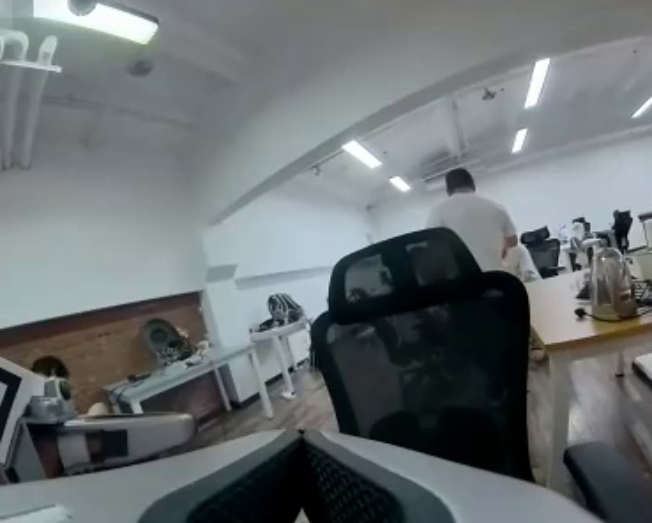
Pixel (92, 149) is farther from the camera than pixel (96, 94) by 0.38 meters.
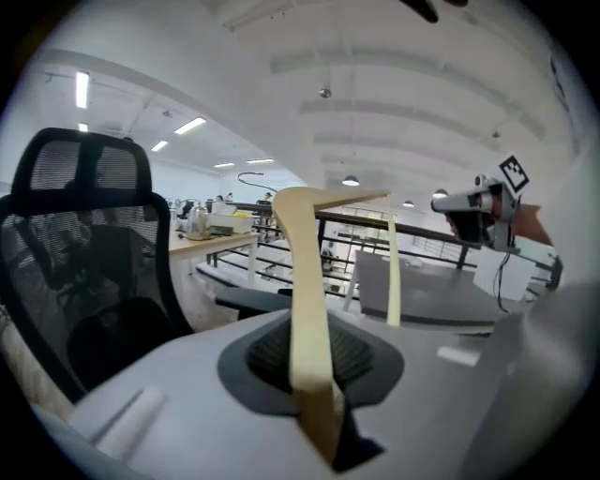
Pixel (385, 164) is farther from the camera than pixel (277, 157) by 1.59 meters.
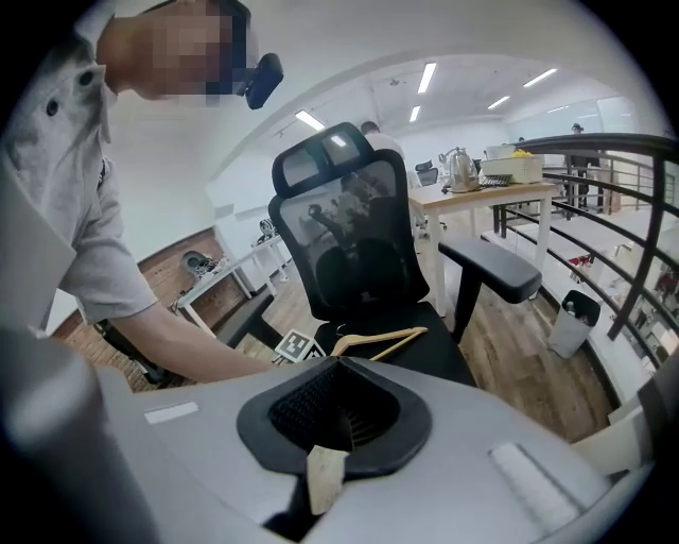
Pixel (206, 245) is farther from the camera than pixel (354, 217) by 1.65 meters.
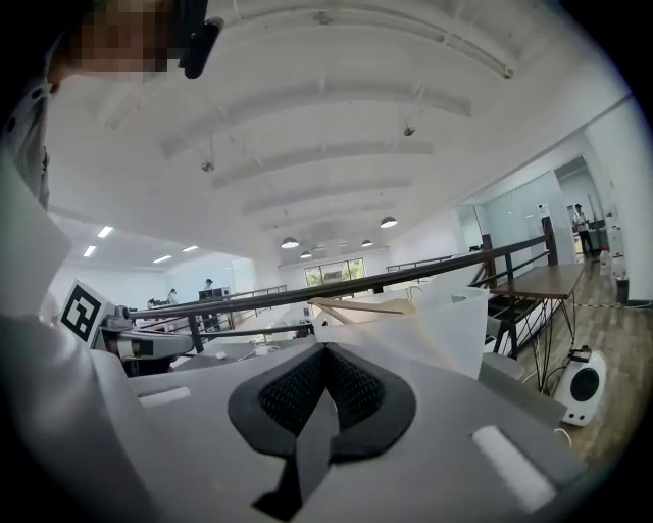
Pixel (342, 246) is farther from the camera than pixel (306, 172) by 4.25 meters.
